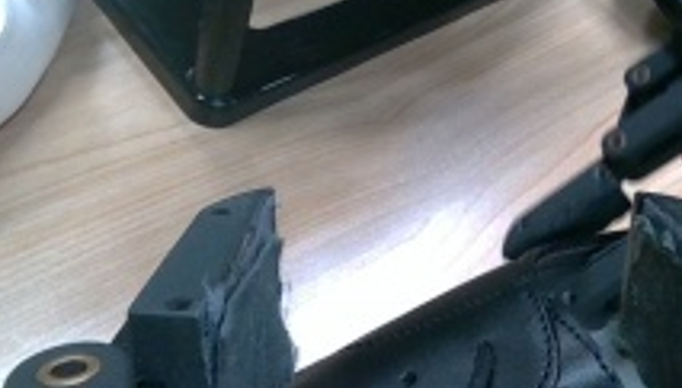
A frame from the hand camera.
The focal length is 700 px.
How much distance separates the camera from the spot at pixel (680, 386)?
That's 89 millimeters.
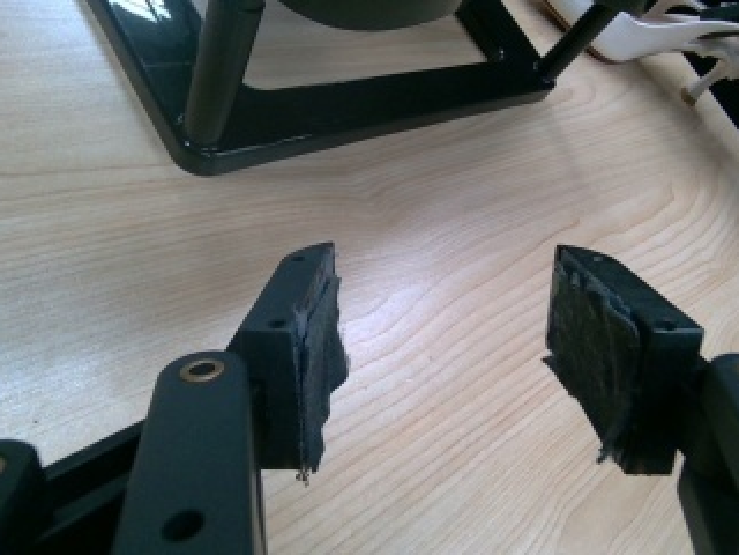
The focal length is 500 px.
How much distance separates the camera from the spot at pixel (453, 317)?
That's 232 millimeters.
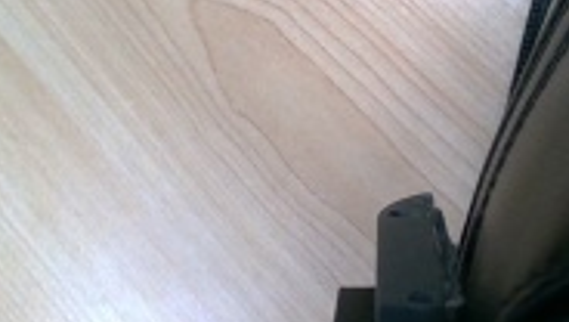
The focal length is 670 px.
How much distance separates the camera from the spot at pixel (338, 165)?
That's 163 millimeters.
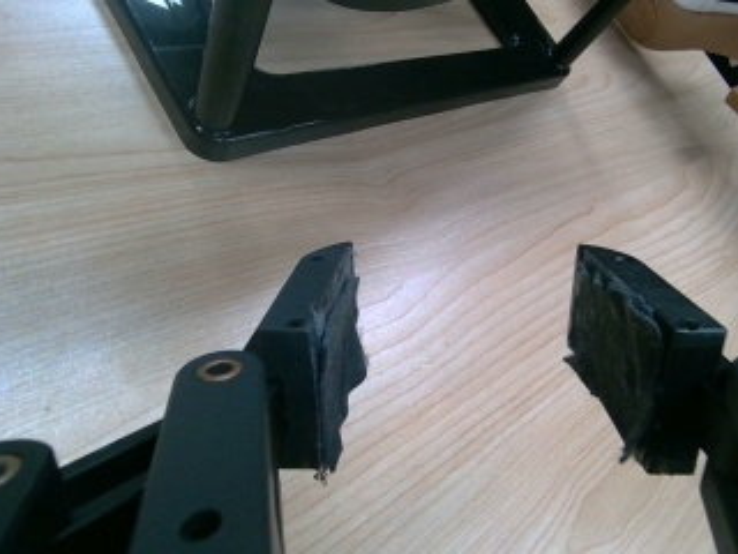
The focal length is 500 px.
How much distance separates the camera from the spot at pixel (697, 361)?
That's 68 millimeters.
